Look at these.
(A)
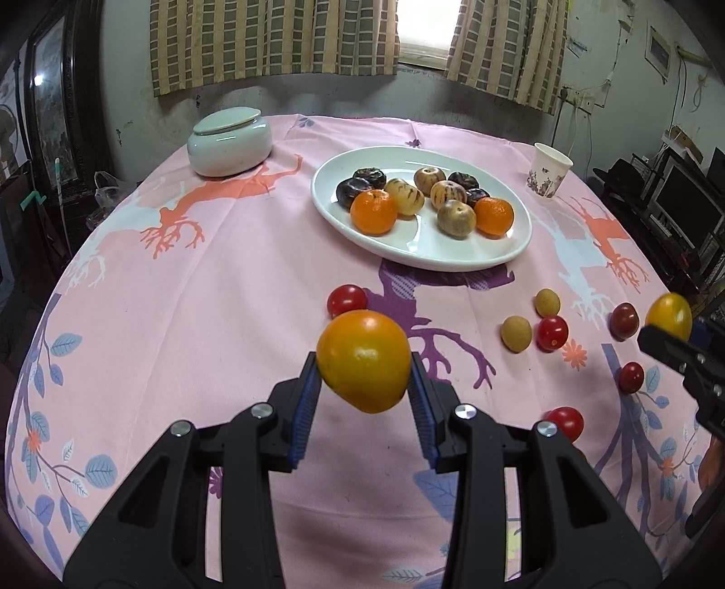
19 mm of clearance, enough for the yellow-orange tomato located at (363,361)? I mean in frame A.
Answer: no
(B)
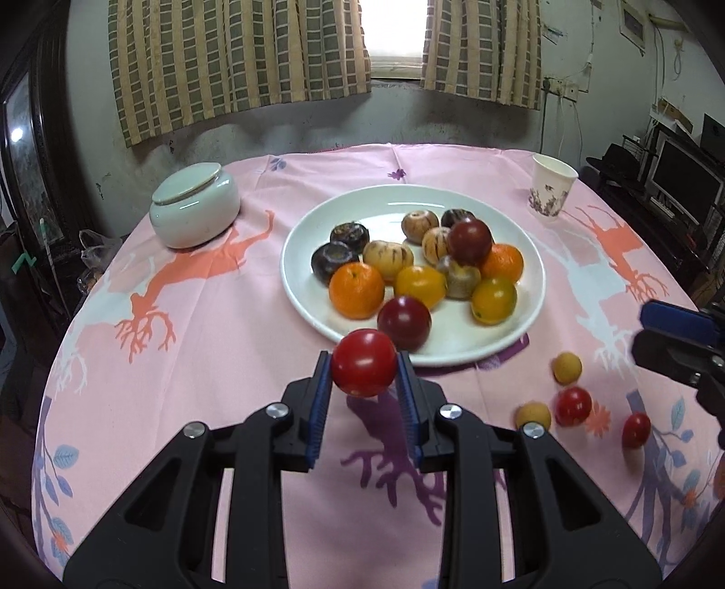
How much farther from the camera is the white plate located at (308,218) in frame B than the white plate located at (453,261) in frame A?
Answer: 86 mm
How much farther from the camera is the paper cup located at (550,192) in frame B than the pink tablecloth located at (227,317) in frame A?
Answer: 104 mm
